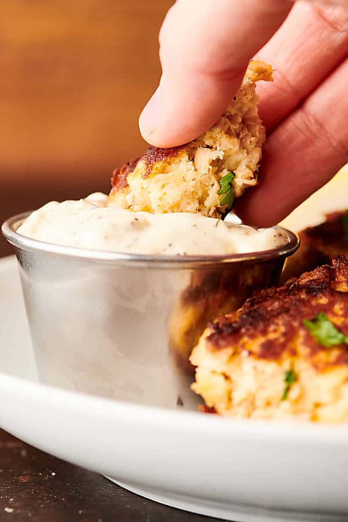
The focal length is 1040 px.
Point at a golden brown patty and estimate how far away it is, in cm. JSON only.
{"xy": [200, 162], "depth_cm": 22.7}
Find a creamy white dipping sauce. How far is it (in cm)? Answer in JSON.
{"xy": [142, 229], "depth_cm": 21.4}
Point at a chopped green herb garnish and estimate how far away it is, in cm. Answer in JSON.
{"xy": [227, 190], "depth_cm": 22.9}
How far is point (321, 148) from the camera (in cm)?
26.8
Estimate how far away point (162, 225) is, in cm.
21.4
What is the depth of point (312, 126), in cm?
26.9
